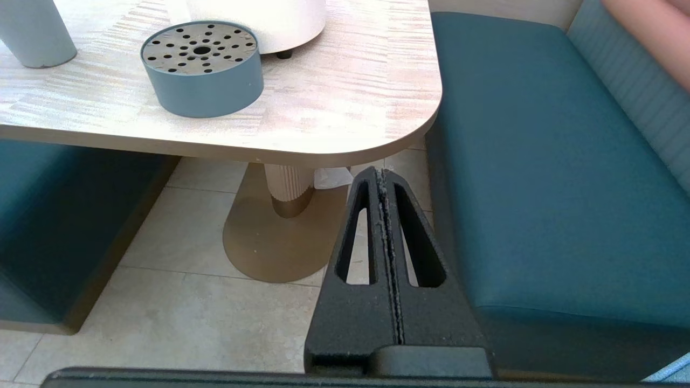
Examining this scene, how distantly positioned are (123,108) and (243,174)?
0.988 meters

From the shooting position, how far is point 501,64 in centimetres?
109.1

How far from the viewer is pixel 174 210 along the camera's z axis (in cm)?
122.2

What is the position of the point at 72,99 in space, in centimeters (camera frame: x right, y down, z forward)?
(-30.6, -10.8, 38.2)

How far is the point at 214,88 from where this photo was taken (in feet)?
1.149

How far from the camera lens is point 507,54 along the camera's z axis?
1135 mm

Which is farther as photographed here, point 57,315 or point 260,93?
point 57,315

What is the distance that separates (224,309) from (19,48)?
79.2 cm

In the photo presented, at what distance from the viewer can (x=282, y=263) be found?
1115 mm

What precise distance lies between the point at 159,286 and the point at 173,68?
35.16 inches

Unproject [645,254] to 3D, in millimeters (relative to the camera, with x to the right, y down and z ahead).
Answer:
(571, 112, 653)

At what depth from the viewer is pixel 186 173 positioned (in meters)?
1.333

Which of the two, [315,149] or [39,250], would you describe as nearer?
[315,149]

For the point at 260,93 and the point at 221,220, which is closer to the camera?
the point at 260,93

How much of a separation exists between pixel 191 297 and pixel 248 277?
0.171 metres

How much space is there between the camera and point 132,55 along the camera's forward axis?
1.470 feet

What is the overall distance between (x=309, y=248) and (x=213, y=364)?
1.415ft

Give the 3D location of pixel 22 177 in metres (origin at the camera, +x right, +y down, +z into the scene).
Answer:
(-0.676, -0.039, 0.716)

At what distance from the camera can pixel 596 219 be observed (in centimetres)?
70.1

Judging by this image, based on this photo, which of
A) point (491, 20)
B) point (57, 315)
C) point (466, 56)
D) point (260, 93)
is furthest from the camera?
point (491, 20)

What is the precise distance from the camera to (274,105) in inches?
15.36

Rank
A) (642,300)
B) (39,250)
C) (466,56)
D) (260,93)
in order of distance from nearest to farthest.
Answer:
1. (260,93)
2. (642,300)
3. (39,250)
4. (466,56)

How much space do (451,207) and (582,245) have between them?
0.259 m
